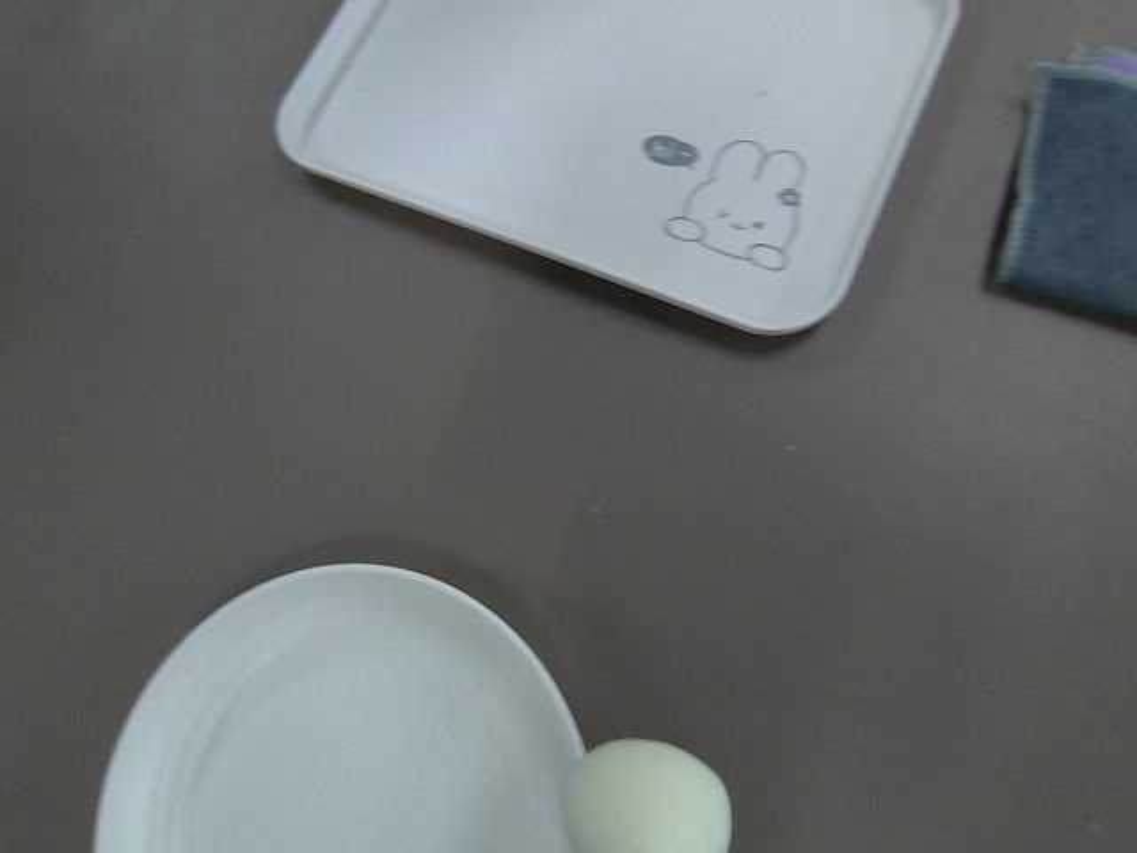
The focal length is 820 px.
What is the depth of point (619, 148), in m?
0.41
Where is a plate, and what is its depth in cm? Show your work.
Pixel: (352, 709)
Edge pixels: (134, 709), (567, 709)
Apparent size = 567 - 134 = 433 px
Actual size ~ 17.3 cm
Depth = focal length * actual size / apparent size = 820 * 17.3 / 433 = 32.8 cm
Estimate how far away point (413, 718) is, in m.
0.33
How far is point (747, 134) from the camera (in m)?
0.40
